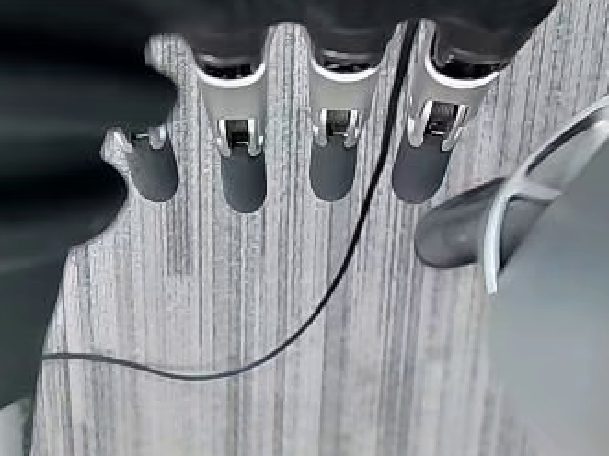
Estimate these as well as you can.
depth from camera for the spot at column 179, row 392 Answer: ~659 mm.
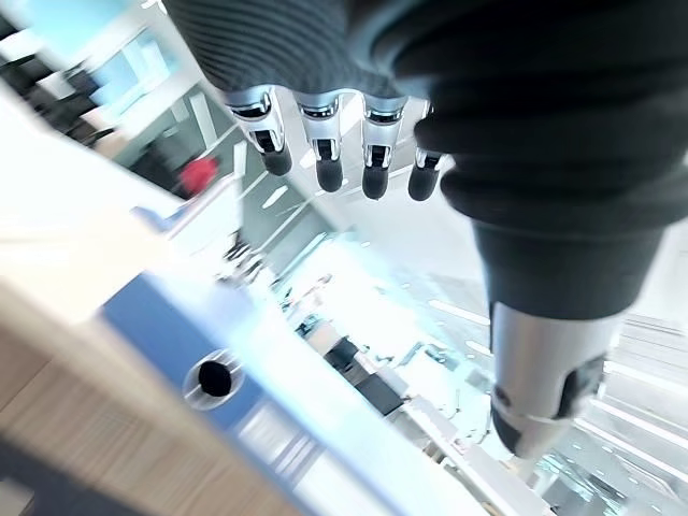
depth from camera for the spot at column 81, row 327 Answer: ~193 mm.
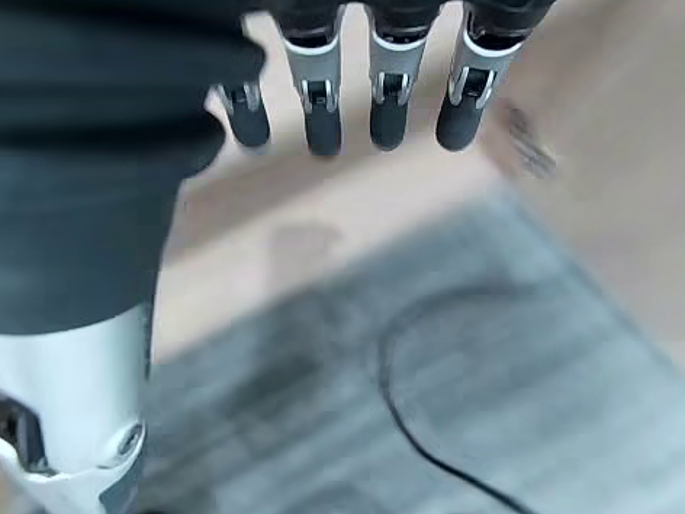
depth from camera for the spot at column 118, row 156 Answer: ~60 mm.
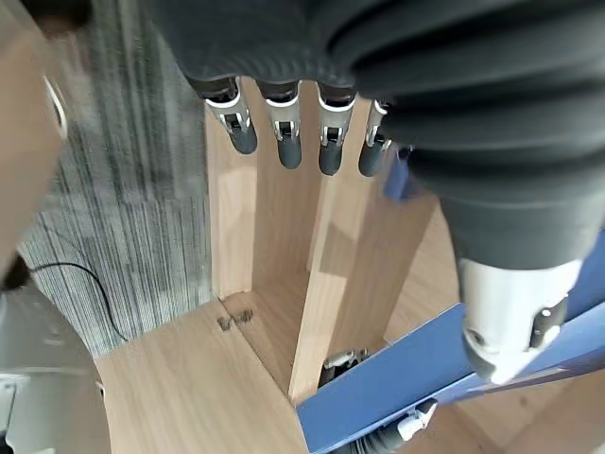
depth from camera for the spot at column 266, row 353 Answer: ~777 mm.
